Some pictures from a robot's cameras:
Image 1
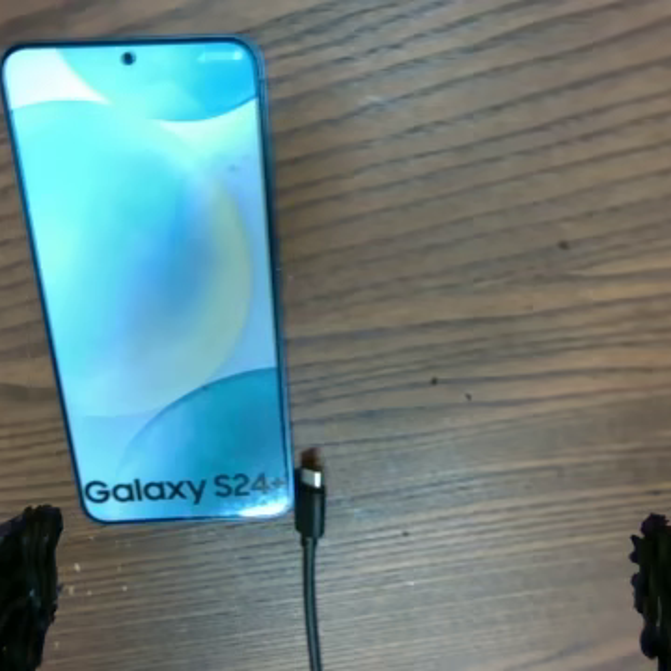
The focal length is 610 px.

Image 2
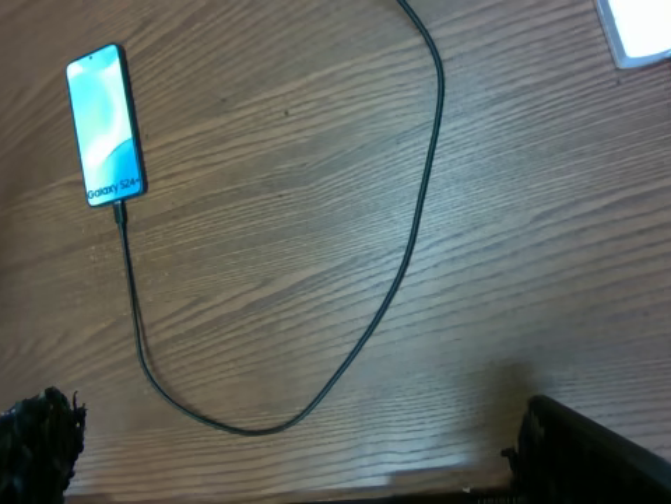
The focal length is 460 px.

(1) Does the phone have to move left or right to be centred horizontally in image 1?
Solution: right
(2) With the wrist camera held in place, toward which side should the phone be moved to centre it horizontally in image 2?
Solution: right
